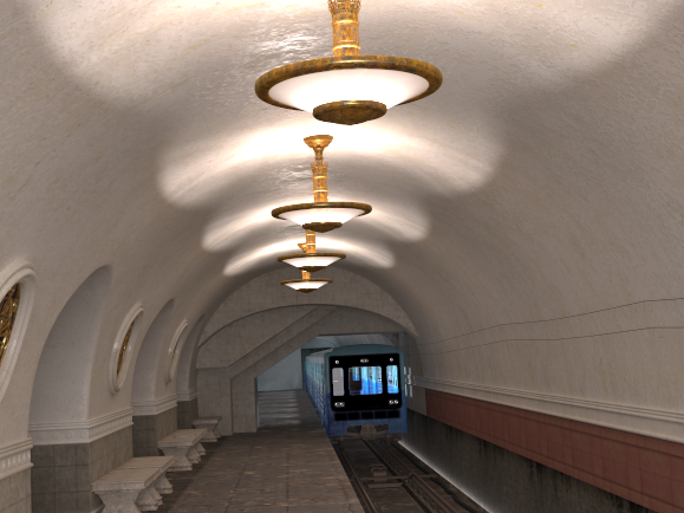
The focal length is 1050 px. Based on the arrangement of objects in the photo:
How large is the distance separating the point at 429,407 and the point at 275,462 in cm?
712

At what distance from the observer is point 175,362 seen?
789 inches

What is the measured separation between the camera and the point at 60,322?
1170 cm

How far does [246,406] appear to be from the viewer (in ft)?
88.1

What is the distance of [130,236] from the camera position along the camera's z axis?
420 inches

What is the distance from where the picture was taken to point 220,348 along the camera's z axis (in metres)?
25.4

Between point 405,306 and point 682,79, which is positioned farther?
point 405,306

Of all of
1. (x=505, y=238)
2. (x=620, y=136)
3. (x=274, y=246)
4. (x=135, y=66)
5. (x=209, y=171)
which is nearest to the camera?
(x=135, y=66)

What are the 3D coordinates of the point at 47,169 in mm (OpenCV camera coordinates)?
(-1966, -580, 6958)

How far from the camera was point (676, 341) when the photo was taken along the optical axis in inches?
340

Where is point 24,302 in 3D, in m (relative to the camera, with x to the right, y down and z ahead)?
(-2.46, 0.35, 8.05)

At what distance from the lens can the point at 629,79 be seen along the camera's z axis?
6.47m

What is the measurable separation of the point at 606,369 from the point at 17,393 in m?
5.77

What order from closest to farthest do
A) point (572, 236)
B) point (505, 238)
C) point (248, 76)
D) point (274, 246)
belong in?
point (248, 76) < point (572, 236) < point (505, 238) < point (274, 246)

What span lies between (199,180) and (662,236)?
480 cm

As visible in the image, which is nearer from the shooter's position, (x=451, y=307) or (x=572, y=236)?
(x=572, y=236)

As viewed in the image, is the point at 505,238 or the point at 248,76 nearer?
the point at 248,76

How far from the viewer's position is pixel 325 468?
17.2 m

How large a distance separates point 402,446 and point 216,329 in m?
9.55

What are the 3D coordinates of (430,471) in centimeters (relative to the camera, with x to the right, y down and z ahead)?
(213, 517, 2531)

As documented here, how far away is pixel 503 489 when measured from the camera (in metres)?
16.9

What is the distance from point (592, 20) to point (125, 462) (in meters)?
10.3

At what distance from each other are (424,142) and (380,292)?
14.8m
